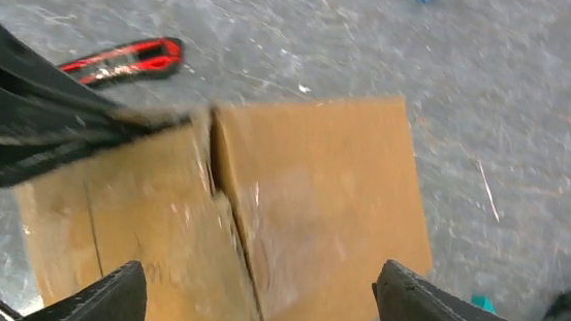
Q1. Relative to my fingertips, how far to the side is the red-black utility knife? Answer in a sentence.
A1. The side-to-side move that centers the gripper on the red-black utility knife is 4.8 inches left.

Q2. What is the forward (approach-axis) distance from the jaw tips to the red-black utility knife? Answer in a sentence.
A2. The along-axis distance from the fingertips to the red-black utility knife works out to 12.6 inches.

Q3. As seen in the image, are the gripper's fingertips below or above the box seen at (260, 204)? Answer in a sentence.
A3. The gripper's fingertips appear below the box seen at (260, 204) in the image.

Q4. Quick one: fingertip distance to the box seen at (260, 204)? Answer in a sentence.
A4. Distance from the claw tips to the box seen at (260, 204) is estimated at 1.1 inches.

